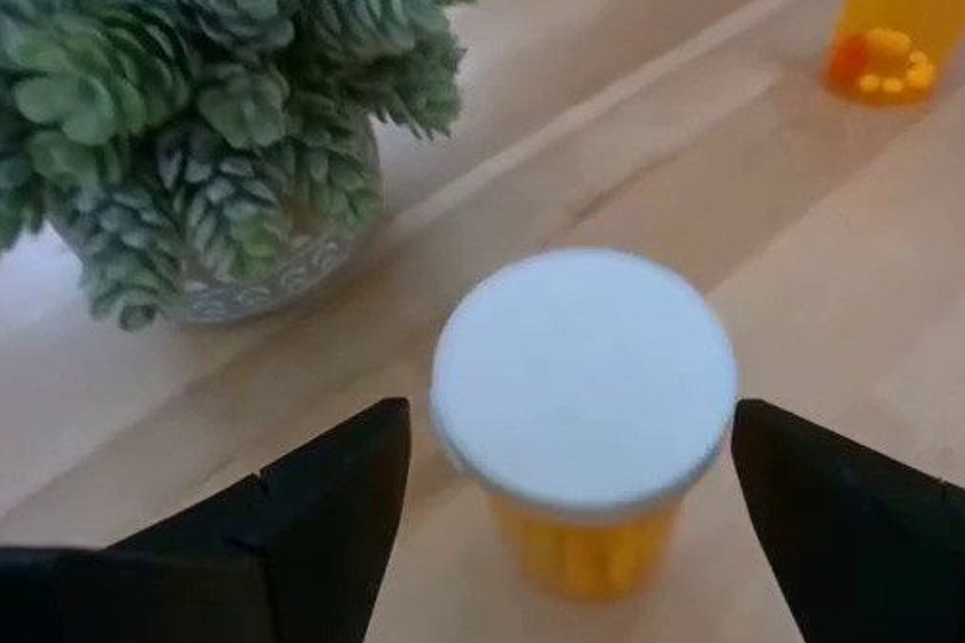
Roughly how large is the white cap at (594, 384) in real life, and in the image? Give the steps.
Physical span: about 4.3 cm
Endpoints: (440, 338), (726, 424)
Span in the image = sqrt((726 - 440)^2 + (424 - 338)^2) = 299 px
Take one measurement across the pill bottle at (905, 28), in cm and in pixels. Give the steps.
Physical span: about 3.9 cm
Endpoints: (843, 14), (959, 41)
Span in the image = sqrt((959 - 843)^2 + (41 - 14)^2) = 119 px
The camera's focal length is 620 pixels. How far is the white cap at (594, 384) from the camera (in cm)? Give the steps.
Distance = focal length * physical span / span in the image = 620 * 4.3 / 299 = 8.9 cm
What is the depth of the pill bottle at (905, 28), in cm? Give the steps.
Distance = focal length * physical span / span in the image = 620 * 3.9 / 119 = 20.3 cm
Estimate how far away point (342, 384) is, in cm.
17.4
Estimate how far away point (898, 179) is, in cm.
19.5
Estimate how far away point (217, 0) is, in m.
0.10
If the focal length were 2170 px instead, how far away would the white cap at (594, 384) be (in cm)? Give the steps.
Distance = focal length * physical span / span in the image = 2170 * 4.3 / 299 = 31.2 cm
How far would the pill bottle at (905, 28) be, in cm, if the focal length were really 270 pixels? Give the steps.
Distance = focal length * physical span / span in the image = 270 * 3.9 / 119 = 8.8 cm
